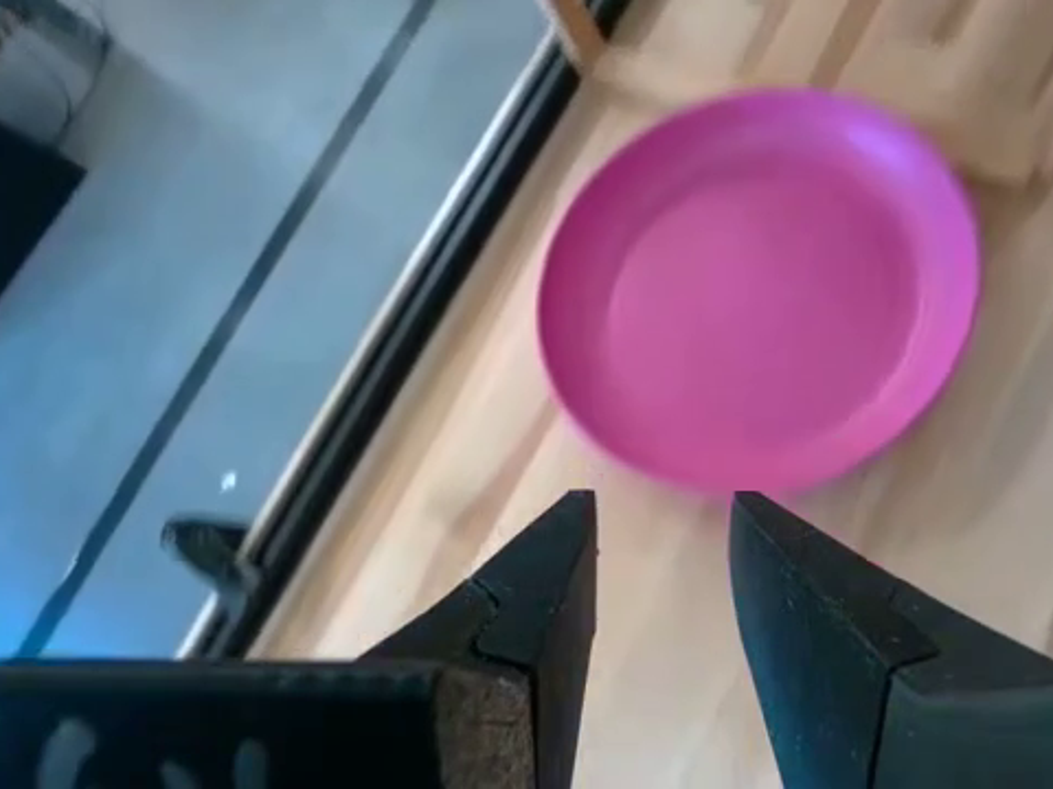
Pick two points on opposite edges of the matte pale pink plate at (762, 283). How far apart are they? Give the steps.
True size ≈ 19.3 cm
Opposite edges: (540, 290), (977, 290)
Size in pixels = 977 - 540 = 437 px
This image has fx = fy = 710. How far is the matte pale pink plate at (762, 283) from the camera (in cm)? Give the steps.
Depth = focal length * true size / size in pixels = 710 * 19.3 / 437 = 31.4 cm
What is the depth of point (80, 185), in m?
2.23
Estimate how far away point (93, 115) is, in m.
2.33
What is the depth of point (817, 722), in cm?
7.4
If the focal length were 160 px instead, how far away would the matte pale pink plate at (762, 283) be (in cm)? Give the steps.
Depth = focal length * true size / size in pixels = 160 * 19.3 / 437 = 7.1 cm
